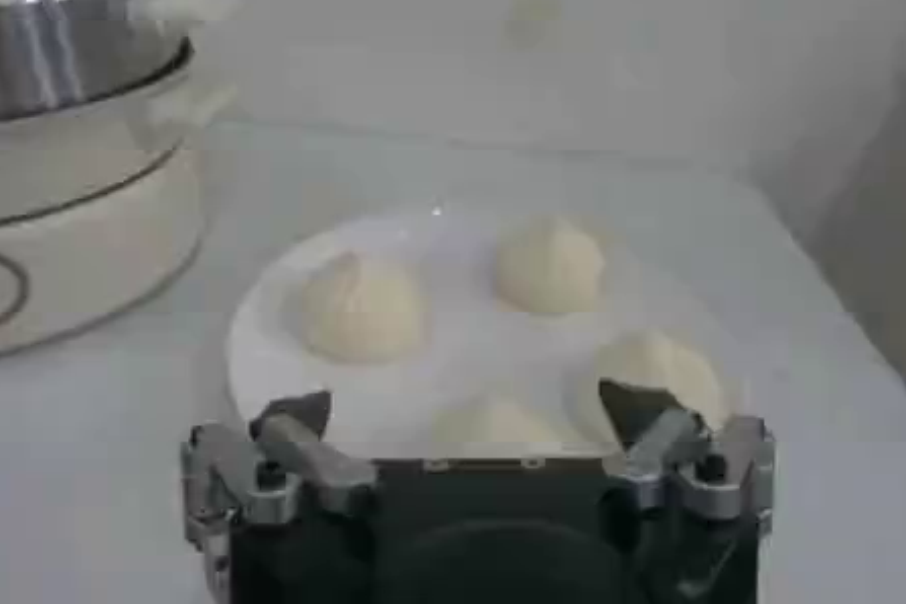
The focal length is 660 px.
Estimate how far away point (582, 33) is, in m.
0.675
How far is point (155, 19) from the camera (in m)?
0.380
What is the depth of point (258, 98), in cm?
74.8
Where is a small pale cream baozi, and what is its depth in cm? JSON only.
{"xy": [361, 296], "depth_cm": 43.7}
